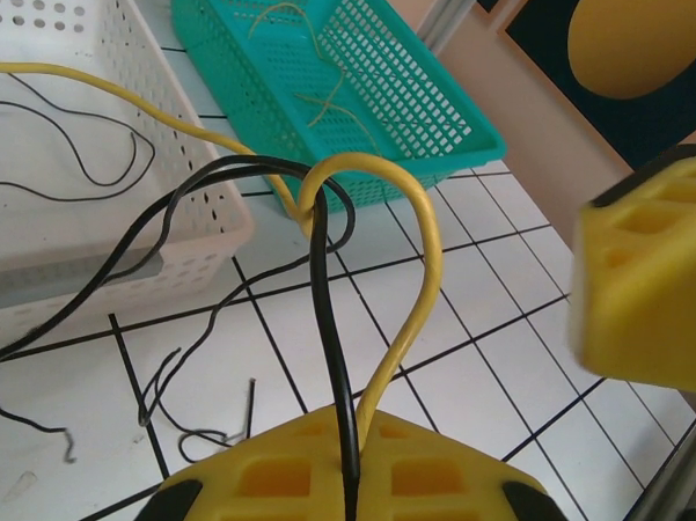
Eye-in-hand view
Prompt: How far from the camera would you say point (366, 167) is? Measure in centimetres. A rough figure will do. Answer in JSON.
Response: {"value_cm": 8}

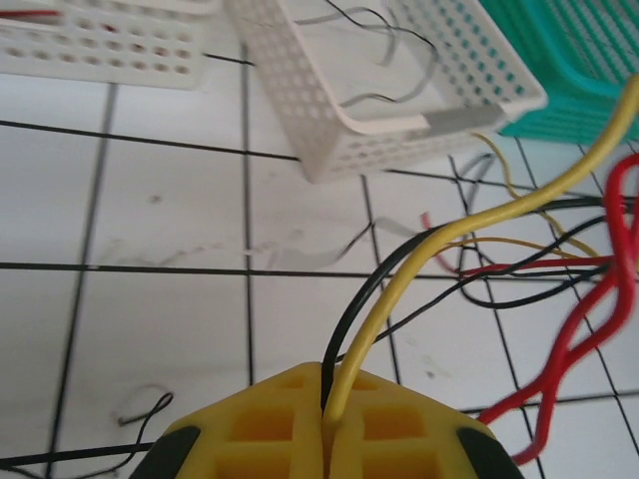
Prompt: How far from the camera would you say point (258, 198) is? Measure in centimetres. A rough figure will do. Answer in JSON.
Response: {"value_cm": 29}

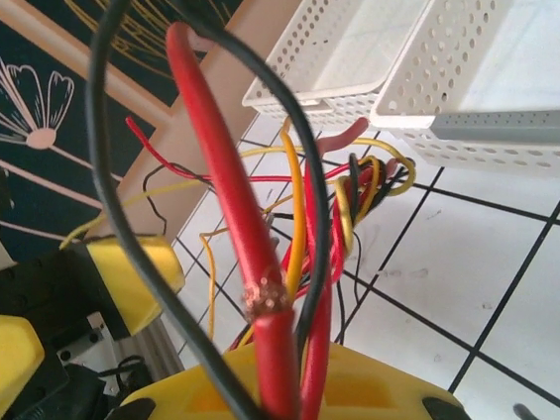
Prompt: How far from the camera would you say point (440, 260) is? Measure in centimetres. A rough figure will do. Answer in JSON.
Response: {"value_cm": 30}

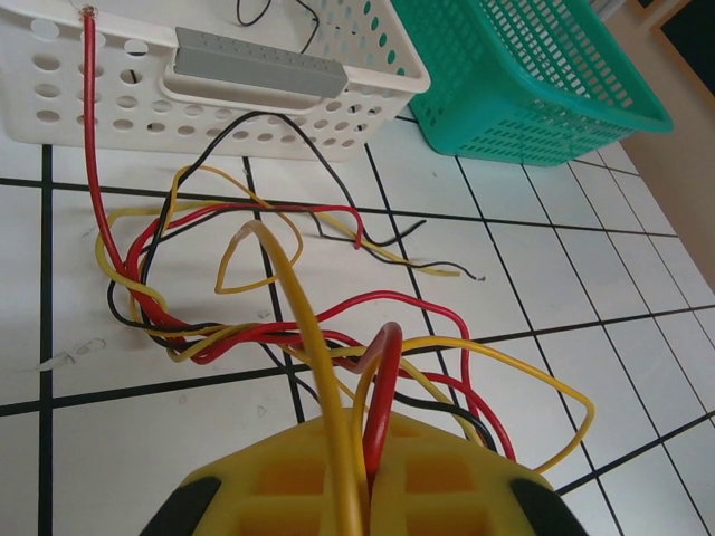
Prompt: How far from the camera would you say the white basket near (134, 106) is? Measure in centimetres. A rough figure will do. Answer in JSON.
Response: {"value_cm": 20}

